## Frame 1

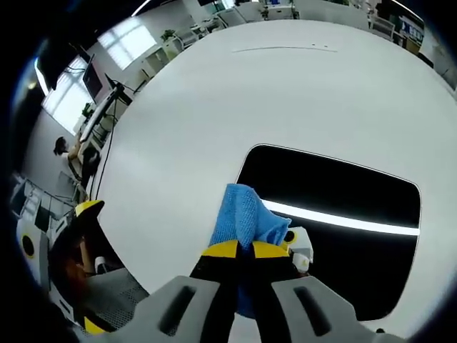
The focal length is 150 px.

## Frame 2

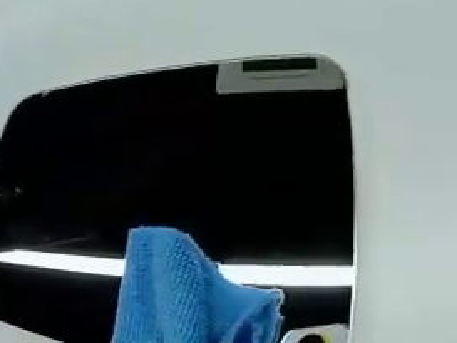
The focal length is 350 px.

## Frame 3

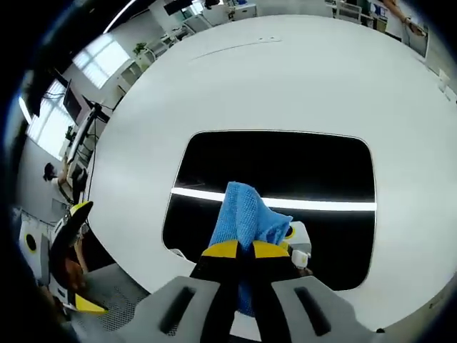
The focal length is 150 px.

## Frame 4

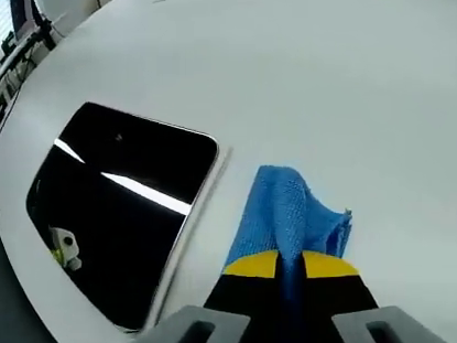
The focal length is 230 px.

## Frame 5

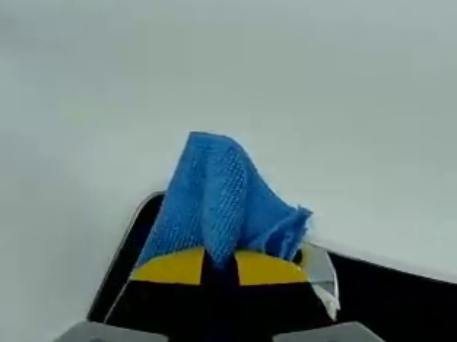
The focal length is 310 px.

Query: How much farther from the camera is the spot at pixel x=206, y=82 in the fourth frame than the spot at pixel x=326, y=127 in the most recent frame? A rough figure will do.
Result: 0.06 metres
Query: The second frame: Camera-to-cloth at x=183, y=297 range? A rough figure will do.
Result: roughly 0.11 metres
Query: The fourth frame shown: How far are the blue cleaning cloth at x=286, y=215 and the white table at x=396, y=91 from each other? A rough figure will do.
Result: roughly 0.17 metres
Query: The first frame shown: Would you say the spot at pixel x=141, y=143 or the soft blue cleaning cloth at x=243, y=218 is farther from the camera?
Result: the spot at pixel x=141, y=143
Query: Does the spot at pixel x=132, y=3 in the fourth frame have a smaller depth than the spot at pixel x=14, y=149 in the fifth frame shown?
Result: nope
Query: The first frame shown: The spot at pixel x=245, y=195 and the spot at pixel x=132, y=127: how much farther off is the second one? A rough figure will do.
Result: roughly 0.24 metres
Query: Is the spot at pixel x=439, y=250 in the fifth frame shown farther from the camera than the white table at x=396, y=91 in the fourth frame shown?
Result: nope
